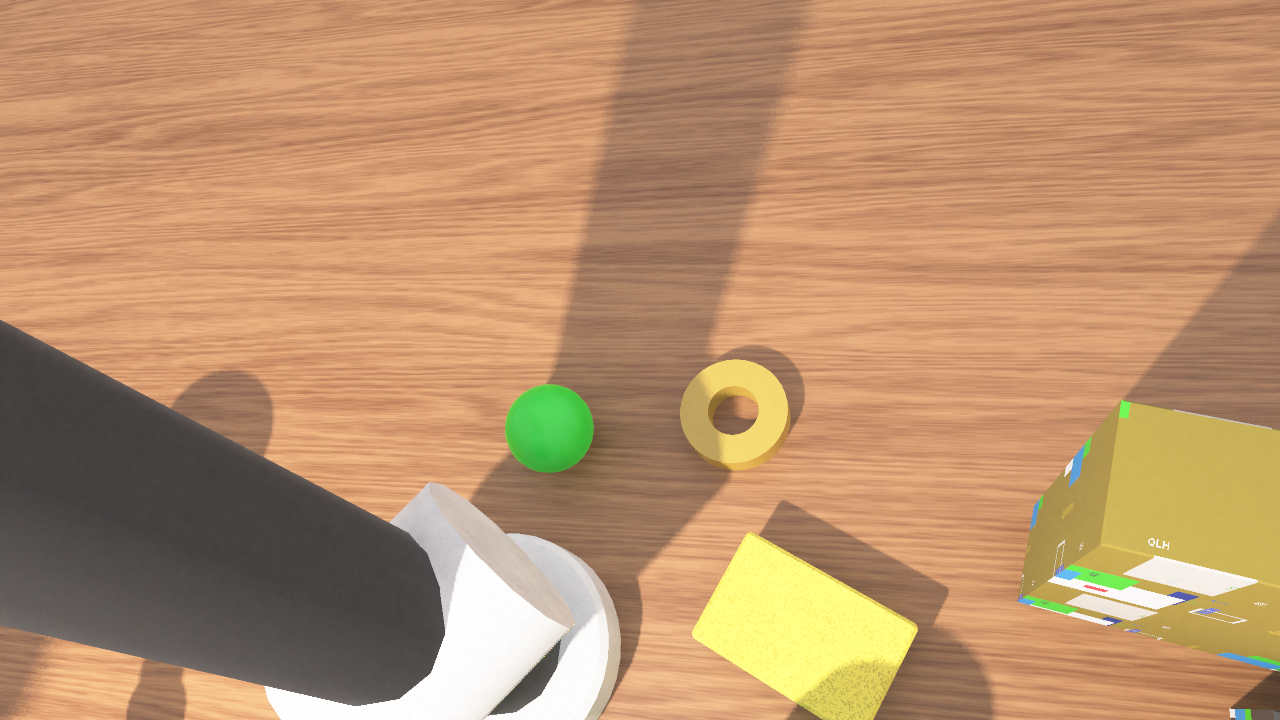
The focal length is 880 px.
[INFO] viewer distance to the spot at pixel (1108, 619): 45.3 cm
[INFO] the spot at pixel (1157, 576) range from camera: 32.8 cm
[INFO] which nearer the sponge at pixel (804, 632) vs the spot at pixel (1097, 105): the sponge at pixel (804, 632)
